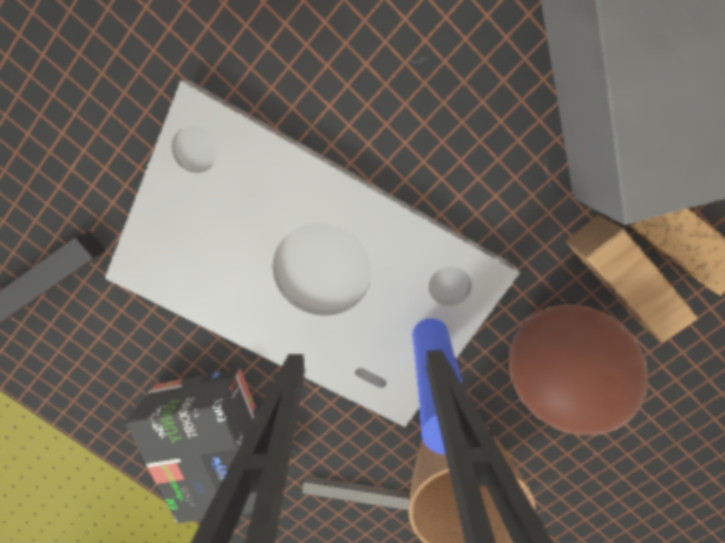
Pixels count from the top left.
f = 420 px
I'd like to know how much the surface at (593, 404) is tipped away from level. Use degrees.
9

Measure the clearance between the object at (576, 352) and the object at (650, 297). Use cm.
0.8

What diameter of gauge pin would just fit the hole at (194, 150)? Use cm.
2.1

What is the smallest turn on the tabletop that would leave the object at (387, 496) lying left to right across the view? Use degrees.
9

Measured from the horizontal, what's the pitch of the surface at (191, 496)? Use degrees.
0

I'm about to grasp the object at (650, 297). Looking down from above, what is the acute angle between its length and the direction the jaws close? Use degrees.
47

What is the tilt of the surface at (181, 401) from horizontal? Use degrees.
90

